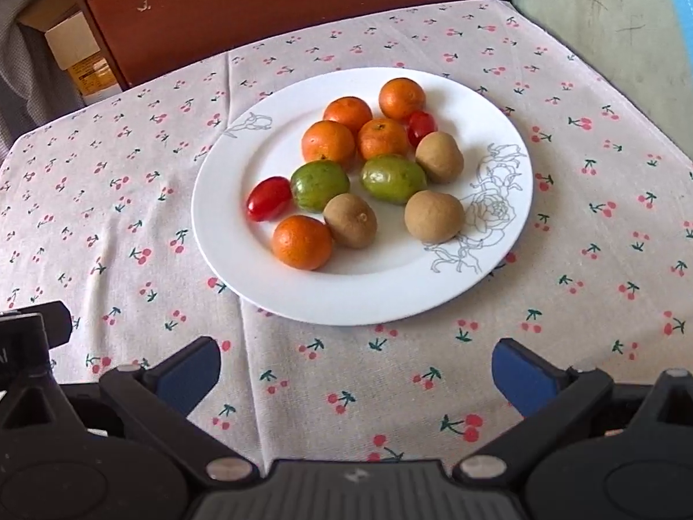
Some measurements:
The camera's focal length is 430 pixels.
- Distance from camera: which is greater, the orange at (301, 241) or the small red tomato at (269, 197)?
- the small red tomato
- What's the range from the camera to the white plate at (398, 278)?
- 208 millimeters
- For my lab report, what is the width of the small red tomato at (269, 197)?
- 26 millimeters
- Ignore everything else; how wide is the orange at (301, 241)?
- 30 millimeters
